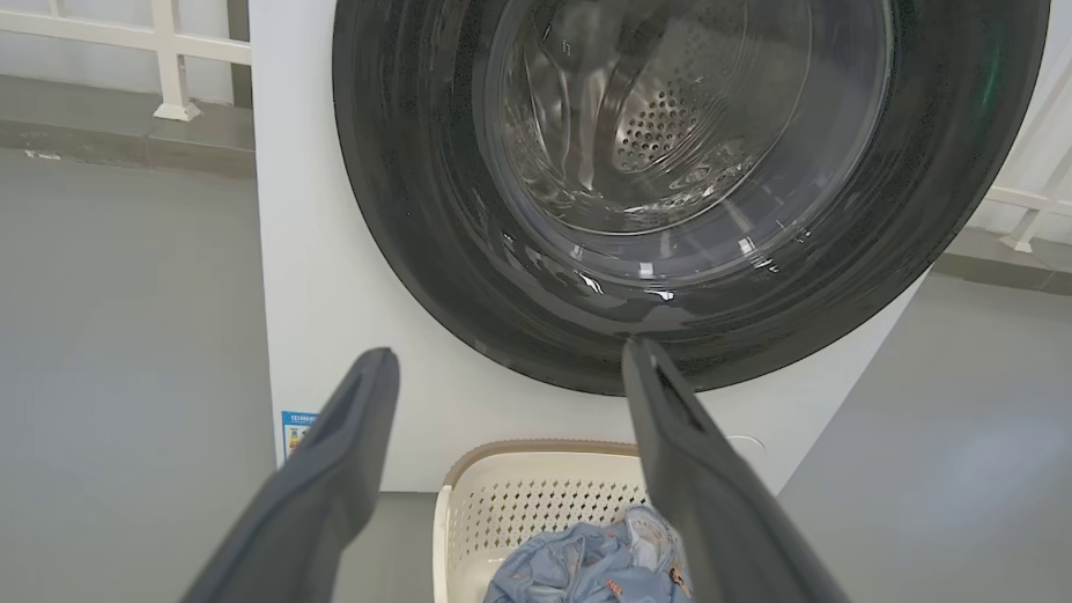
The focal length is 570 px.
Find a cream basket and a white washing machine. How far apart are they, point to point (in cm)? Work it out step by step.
Cream basket: at (525, 488), depth ≈ 55.6 cm
White washing machine: at (644, 75), depth ≈ 43.8 cm
Gap across the image ≈ 37.4 cm
Depth gap = 55.6 - 43.8 = 11.8 cm
Straight-line distance = sqrt(gap across the image^2 + depth gap^2) = sqrt(37.4^2 + 11.8^2) = 39.2 cm
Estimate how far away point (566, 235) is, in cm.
47.9
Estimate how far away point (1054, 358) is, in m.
1.197
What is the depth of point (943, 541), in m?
0.702
